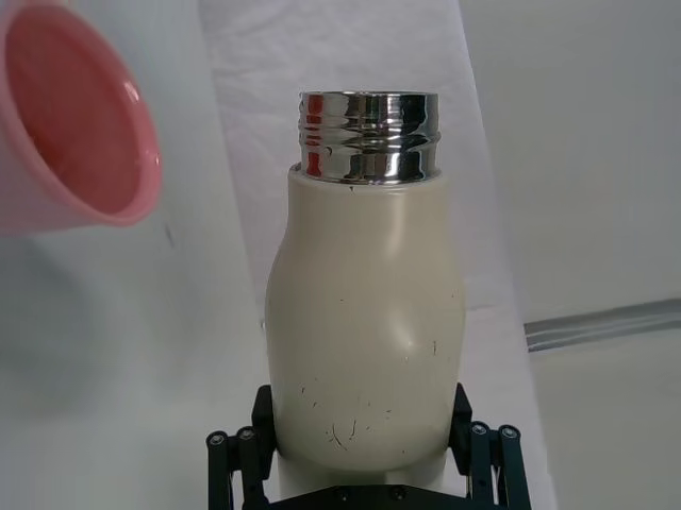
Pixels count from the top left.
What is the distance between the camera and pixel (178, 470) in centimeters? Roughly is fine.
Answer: 26 centimetres
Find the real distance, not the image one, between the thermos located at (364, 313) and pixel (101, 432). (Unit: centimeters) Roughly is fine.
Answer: 17 centimetres
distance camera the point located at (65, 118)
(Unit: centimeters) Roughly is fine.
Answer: 16 centimetres
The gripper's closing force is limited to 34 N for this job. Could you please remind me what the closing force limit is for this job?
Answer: 34 N
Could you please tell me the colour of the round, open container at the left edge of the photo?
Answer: Pink
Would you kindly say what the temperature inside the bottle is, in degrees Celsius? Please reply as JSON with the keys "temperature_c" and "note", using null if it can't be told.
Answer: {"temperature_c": null, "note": "The temperature can't be told from the photo."}
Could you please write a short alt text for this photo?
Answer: A gripper holds an open bottle with a shiny metal neck above a pale cloth.
